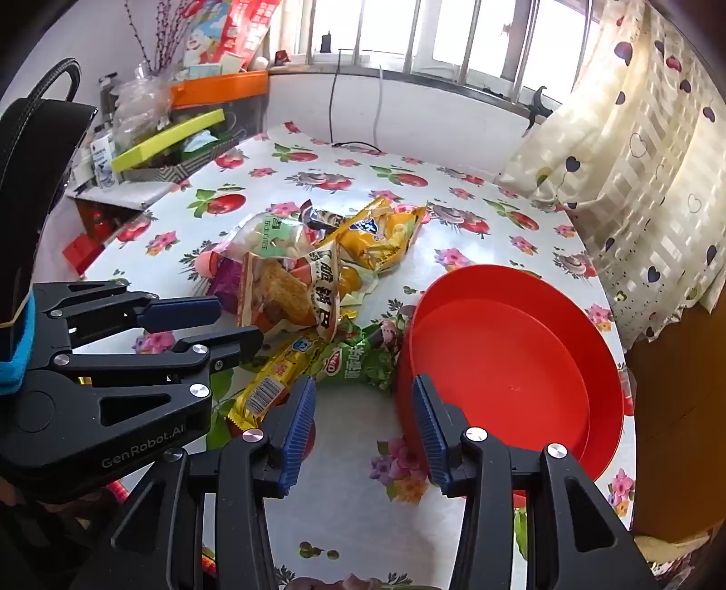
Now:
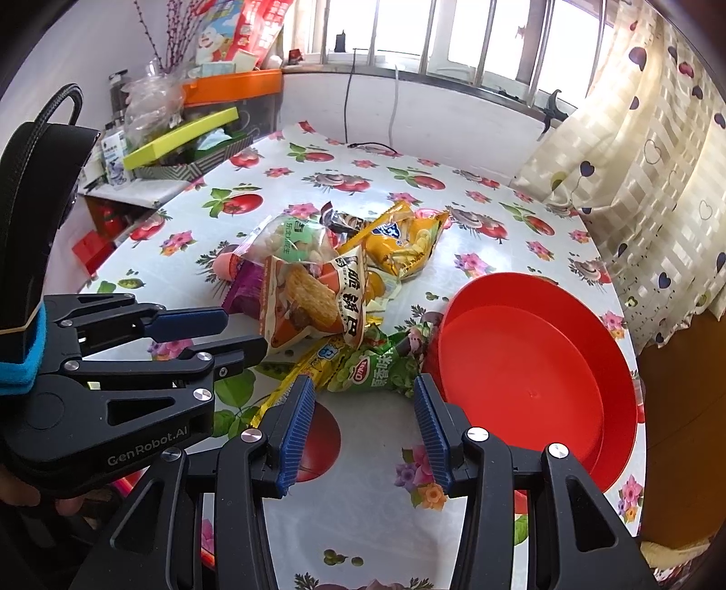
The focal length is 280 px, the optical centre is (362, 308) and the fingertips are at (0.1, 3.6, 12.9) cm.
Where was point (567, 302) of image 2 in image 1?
[551, 295]
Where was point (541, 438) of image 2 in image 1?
[525, 432]
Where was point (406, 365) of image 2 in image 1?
[379, 357]
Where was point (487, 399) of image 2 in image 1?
[467, 393]
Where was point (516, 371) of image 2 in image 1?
[497, 365]
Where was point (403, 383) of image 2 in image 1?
[376, 375]
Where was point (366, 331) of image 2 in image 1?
[340, 323]
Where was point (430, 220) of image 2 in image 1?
[406, 215]
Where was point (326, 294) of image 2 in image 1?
[298, 287]
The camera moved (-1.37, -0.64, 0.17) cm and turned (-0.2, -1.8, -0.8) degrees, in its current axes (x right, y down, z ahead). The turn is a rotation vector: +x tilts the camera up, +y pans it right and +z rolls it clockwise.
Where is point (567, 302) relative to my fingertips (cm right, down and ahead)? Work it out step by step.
Match in image 1: (551, 295)
Lens distortion: too large to triangulate
Estimated depth: about 23.7 cm
Right of the camera: about 21.7 cm
Down from the camera: about -0.7 cm
From the fingertips = (right, down, depth) - fingertips = (21.7, -0.7, 23.7) - (0.1, 3.6, 12.9) = (21.6, -4.3, 10.8) cm
Would closing now pinch that exact spot? no
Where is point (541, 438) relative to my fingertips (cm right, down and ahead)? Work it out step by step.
Match in image 1: (525, 432)
Lens distortion: too large to triangulate
Estimated depth: about 18.4 cm
Right of the camera: about 15.3 cm
Down from the camera: about 11.0 cm
From the fingertips = (right, down, depth) - fingertips = (15.3, 11.0, 18.4) - (0.1, 3.6, 12.9) = (15.2, 7.4, 5.5) cm
Would closing now pinch that exact spot? no
